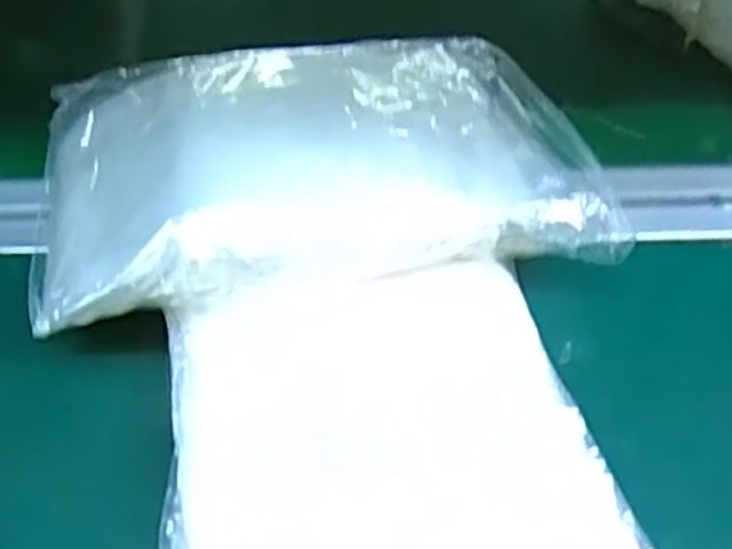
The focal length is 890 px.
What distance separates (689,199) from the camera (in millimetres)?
377

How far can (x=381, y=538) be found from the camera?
0.255m

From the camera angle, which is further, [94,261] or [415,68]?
[415,68]

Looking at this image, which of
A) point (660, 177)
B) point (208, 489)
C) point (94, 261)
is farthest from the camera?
point (660, 177)

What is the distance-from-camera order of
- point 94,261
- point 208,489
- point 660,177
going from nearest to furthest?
point 208,489, point 94,261, point 660,177

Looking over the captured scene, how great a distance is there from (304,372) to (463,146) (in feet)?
0.322

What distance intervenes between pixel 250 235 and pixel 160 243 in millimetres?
29

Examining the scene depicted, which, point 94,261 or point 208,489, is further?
point 94,261

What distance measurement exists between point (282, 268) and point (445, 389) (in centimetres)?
6.5

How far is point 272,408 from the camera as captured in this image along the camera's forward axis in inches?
10.96

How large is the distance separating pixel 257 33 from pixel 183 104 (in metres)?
0.503

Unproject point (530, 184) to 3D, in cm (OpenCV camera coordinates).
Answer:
(5.7, -3.1, 31.2)

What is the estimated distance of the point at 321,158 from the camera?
0.305 metres

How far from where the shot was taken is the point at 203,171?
0.303 metres

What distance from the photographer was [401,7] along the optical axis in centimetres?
82.1

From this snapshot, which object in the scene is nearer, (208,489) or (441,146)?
(208,489)

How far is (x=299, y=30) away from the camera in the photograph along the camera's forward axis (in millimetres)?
822

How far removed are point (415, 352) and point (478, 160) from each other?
0.072 meters

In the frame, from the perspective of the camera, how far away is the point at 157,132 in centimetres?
32.3

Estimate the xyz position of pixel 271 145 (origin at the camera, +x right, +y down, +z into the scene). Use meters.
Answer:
(-0.033, -0.045, 0.310)

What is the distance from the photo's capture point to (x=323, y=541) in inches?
9.91

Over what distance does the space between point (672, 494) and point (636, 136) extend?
0.578 ft

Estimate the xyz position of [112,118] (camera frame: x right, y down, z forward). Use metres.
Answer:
(-0.097, -0.059, 0.338)
